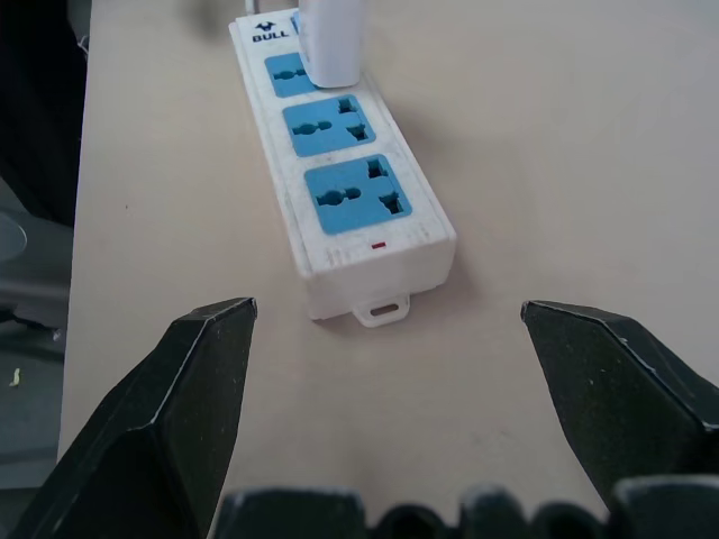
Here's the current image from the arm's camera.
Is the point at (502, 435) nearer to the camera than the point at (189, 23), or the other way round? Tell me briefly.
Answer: the point at (502, 435)
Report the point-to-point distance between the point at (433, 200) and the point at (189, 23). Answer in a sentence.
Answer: I get 24.5 cm.
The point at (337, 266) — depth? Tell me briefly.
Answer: Estimated at 14.6 cm.
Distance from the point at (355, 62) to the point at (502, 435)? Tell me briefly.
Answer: Roughly 15.8 cm in a straight line.
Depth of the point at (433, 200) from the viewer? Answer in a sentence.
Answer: The depth is 16.2 cm.
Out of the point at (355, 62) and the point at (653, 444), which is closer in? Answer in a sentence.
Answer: That's the point at (653, 444).
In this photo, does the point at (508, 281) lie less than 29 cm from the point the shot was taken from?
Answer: Yes.
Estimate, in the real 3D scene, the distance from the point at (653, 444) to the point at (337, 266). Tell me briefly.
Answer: Roughly 9.9 cm.
